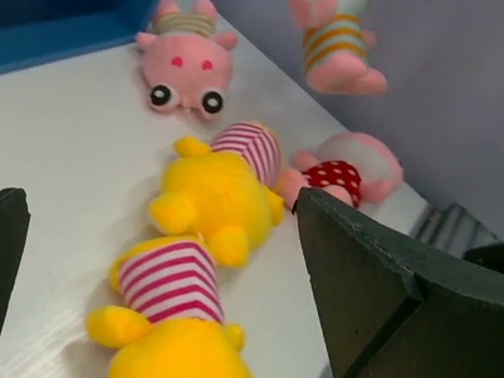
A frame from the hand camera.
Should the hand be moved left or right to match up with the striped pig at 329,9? right
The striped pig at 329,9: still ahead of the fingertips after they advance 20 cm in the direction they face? yes
